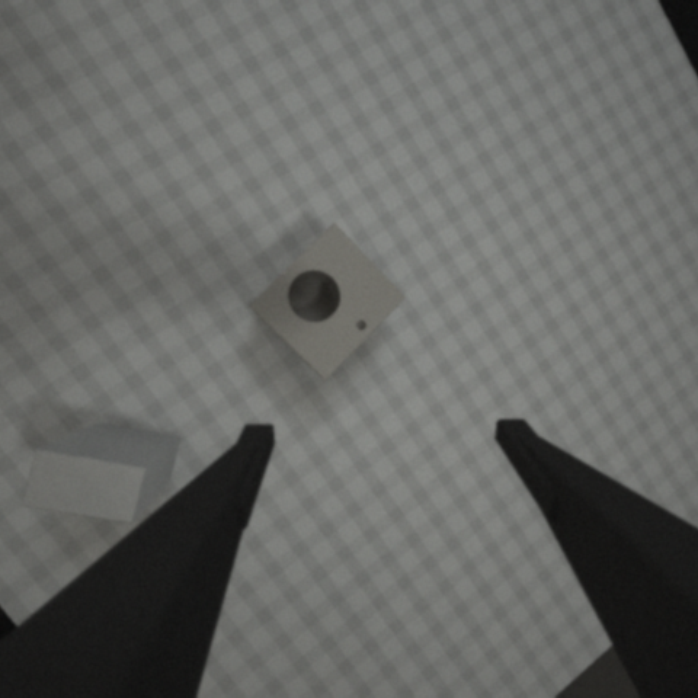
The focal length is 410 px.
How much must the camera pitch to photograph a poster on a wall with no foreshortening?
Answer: 81 deg.
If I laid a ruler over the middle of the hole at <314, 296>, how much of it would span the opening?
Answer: 35 millimetres.
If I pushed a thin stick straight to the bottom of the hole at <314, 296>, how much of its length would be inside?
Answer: 37 millimetres.
